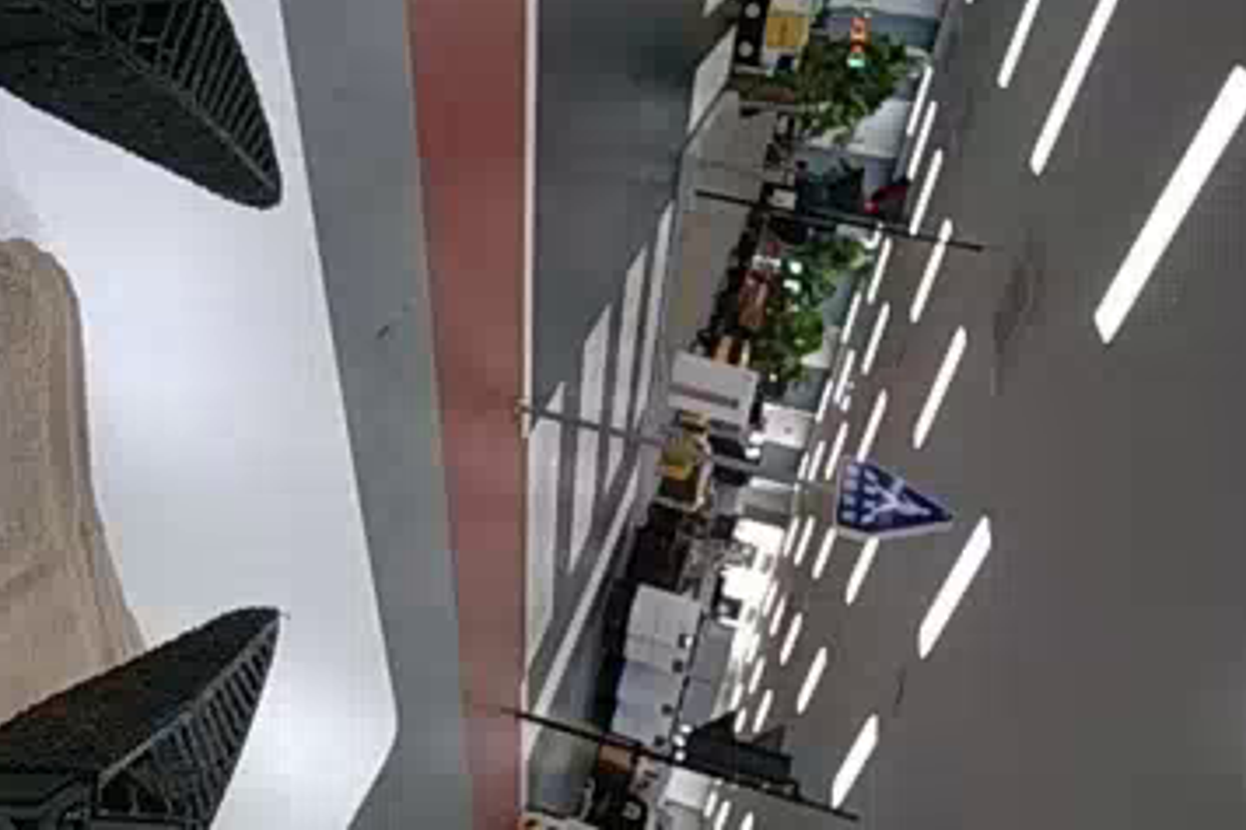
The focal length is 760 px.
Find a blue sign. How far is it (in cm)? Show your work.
Location: (887, 509)
Edges: (838, 500), (936, 500)
Apparent size = 936 - 838 = 98 px
True size ~ 42.8 cm
Distance = focal length * true size / apparent size = 760 * 42.8 / 98 = 331.9 cm
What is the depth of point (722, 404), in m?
7.99
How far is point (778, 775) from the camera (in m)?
4.87
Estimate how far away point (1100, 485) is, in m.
3.56
